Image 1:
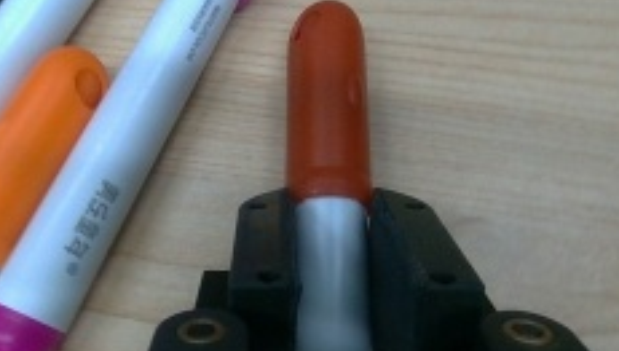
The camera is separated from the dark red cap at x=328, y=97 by 10.0 centimeters.
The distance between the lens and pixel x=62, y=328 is 9.9 centimeters.
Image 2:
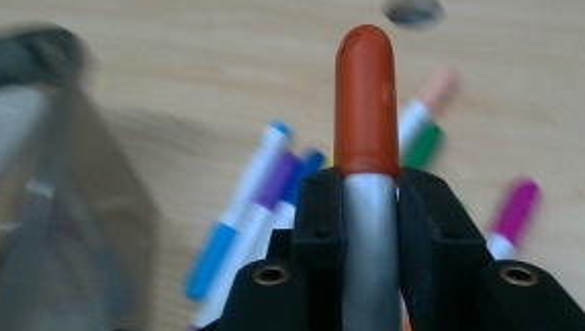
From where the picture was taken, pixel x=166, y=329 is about 26.0 centimeters away.
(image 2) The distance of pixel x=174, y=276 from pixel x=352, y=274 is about 21.7 centimeters.
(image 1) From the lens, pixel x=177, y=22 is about 12.2 centimeters away.
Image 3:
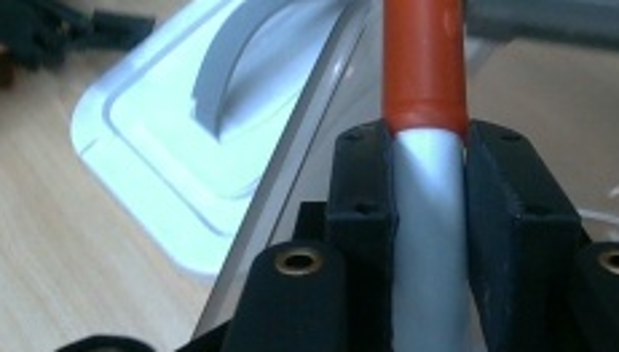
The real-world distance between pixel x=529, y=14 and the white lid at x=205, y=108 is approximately 19.5 centimeters.
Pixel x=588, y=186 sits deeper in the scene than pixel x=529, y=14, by 8.4 centimeters.
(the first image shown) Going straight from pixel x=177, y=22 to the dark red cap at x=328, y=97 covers 4.2 centimeters.
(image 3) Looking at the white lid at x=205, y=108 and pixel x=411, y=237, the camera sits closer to pixel x=411, y=237.
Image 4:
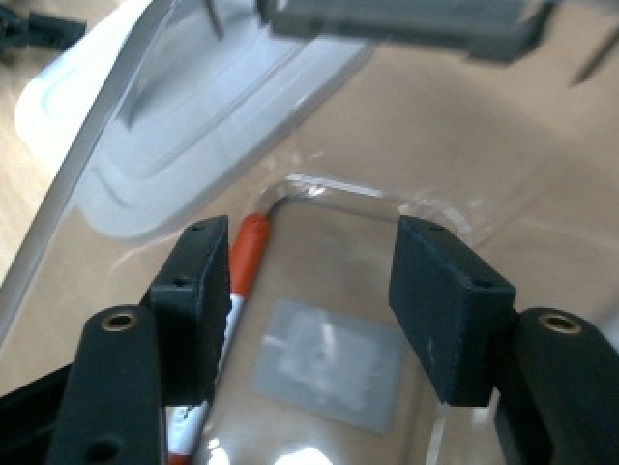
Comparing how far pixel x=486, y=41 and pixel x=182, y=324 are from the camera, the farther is pixel x=486, y=41.
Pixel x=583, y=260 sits 22.9 centimeters from the camera.
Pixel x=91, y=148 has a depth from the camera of 12.9 centimeters.
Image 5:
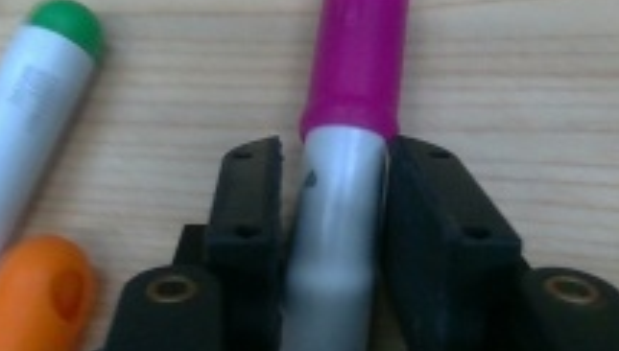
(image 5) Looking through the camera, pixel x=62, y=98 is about 10.9 centimeters away.
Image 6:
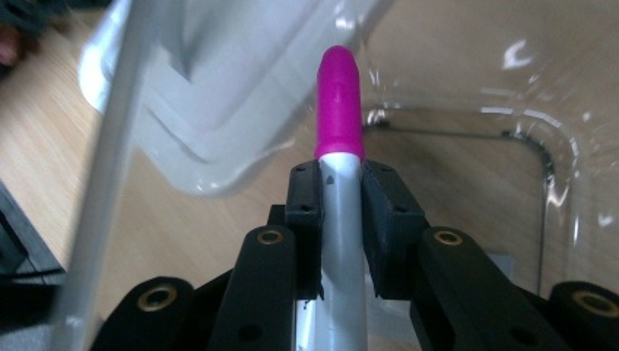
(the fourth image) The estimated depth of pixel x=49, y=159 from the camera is 27.3 centimeters.
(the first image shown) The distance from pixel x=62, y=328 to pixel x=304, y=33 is 6.9 centimeters.
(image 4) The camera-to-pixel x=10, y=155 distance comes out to 28.5 centimeters.
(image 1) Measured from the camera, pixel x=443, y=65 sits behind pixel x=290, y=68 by 2.6 centimeters.
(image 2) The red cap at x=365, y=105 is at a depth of 11.0 centimeters.
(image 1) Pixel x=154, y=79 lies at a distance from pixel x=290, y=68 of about 2.9 centimeters.
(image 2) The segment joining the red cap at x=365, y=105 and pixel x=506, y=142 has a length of 22.0 centimeters.
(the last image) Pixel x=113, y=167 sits 23.0 centimeters from the camera.
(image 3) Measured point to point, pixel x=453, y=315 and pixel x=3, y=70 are 40.5 centimeters apart.
